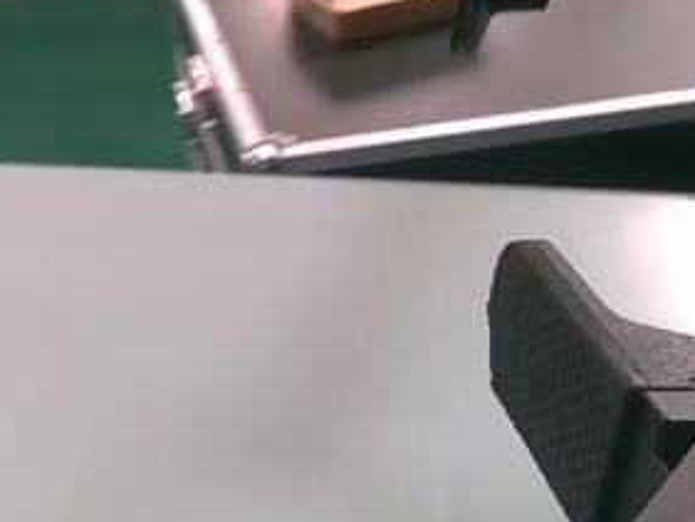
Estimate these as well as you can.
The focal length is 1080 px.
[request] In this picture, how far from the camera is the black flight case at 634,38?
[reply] Close to 160.5 cm.
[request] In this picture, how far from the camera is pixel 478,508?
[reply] Close to 58.8 cm.
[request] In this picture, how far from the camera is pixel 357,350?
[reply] Close to 67.8 cm.
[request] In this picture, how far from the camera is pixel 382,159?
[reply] Close to 137.8 cm.
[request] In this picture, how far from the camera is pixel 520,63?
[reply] Close to 153.0 cm.
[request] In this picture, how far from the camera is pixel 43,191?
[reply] Close to 79.3 cm.
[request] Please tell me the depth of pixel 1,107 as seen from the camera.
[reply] Somewhere near 266.9 cm.
